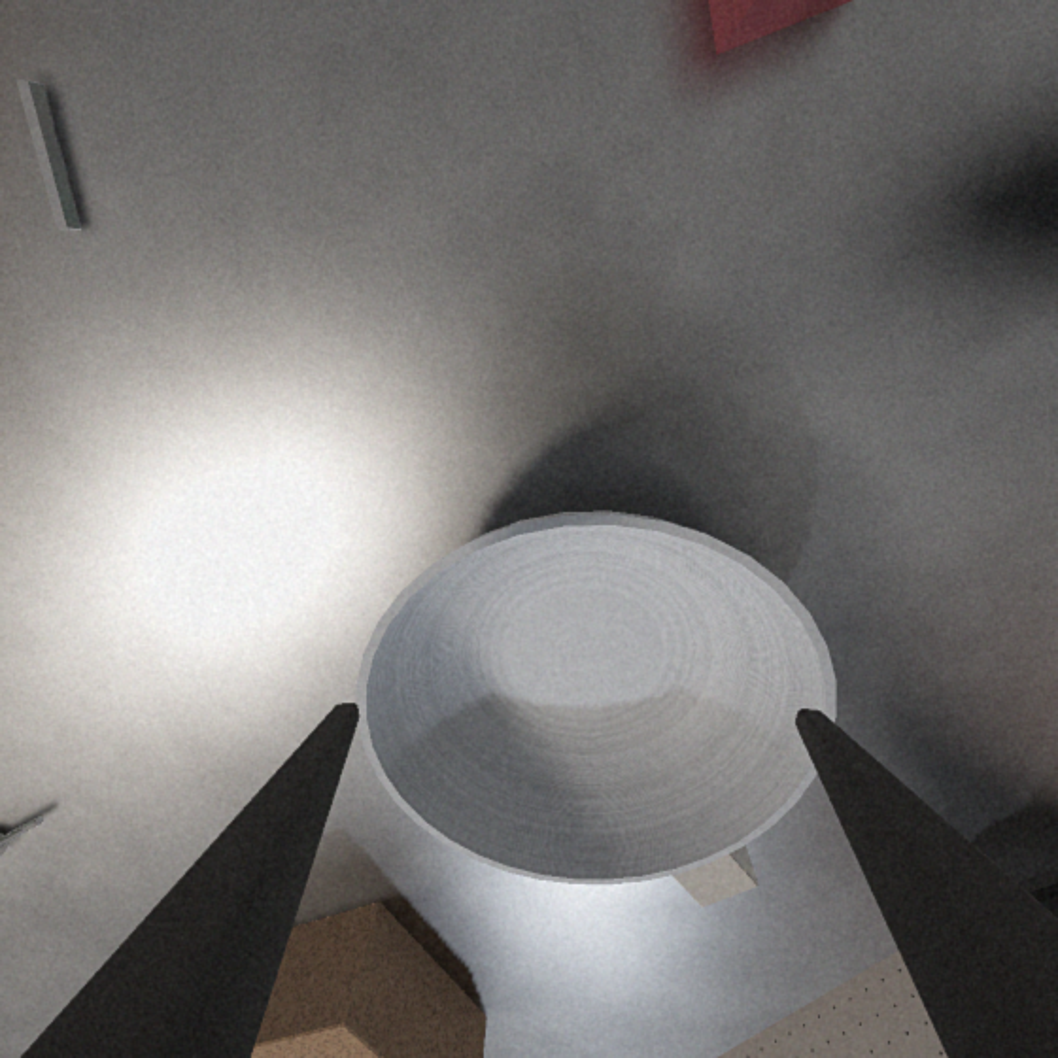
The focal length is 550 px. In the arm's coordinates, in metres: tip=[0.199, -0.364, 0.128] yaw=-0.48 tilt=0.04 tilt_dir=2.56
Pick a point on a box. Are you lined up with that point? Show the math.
Box: at (365, 996)
Going straight down, the gripper lands at: (570, 562)
Error right in the image ~ -0.083 m
Error up in the image ~ -0.202 m
Image right, in the arm's axes = (cos(yaw), sin(yaw)) = (cos(-0.48), sin(-0.48)) = (0.887, -0.462)
Image up, in the arm's axes = (-sin(yaw), cos(yaw)) = (0.462, 0.887)
Move = error right * image right + error up * image up = -0.083 * (0.887, -0.462) + (-0.202) * (0.462, 0.887) = (-0.167, -0.141) m
Target = tip + move = (0.199, -0.364) + (-0.167, -0.141) = (0.032, -0.505) m
Distance to move = sqrt((-0.167)**2 + (-0.141)**2) = 0.219 m
Lined up (within 0.02 m)? 0.219 >= 0.02, so no
